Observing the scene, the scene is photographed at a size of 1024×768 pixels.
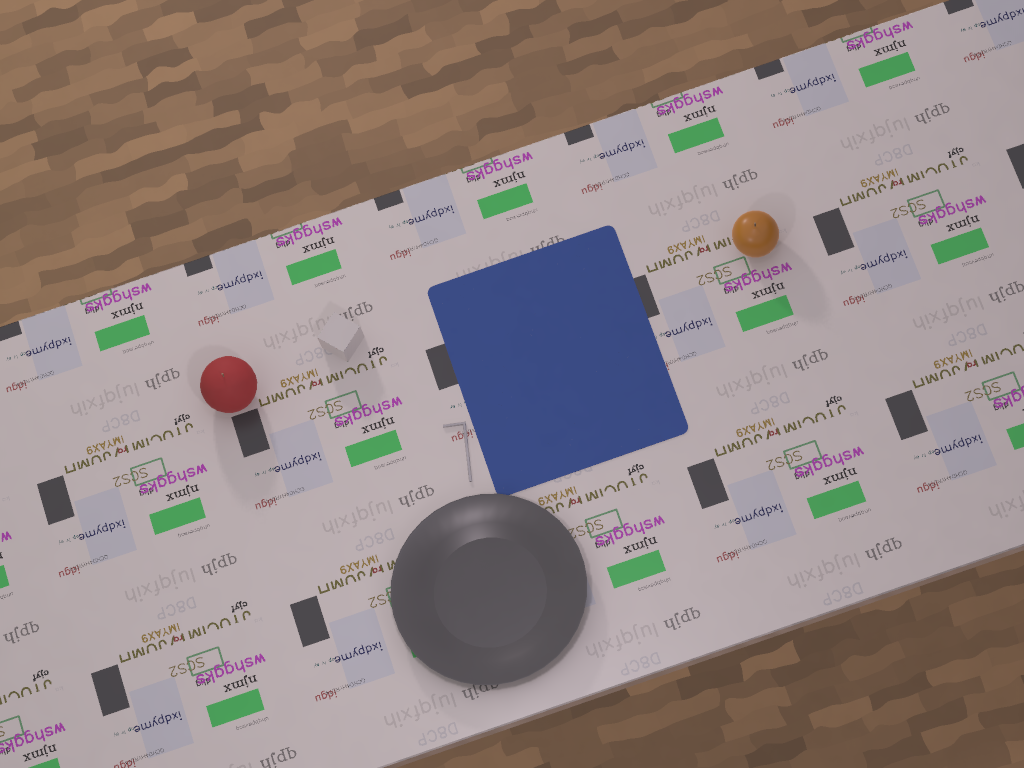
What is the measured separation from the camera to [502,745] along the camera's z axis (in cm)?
484.6

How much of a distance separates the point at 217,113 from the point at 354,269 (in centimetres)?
116.0

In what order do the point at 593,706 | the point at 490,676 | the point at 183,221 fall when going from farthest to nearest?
the point at 183,221, the point at 593,706, the point at 490,676

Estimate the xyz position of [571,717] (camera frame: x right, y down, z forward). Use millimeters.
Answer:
(97, 543, 4849)

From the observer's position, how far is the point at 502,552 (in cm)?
403.0

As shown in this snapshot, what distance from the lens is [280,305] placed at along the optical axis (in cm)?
418.4

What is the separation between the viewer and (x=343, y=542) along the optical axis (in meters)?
4.062

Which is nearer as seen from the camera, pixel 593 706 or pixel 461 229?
pixel 461 229

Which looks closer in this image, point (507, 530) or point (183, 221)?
point (507, 530)

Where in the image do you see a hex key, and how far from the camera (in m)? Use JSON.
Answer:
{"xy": [466, 445], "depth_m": 4.085}

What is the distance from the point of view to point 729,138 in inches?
165.23

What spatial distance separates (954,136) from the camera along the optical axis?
4163 mm

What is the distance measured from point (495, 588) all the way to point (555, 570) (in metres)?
0.085

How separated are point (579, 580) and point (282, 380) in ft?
1.689

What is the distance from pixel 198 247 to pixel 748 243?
55.18 inches

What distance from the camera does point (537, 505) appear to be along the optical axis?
158.49 inches

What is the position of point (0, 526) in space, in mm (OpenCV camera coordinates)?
(-708, 197, 4120)

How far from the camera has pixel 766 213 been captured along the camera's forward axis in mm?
4107
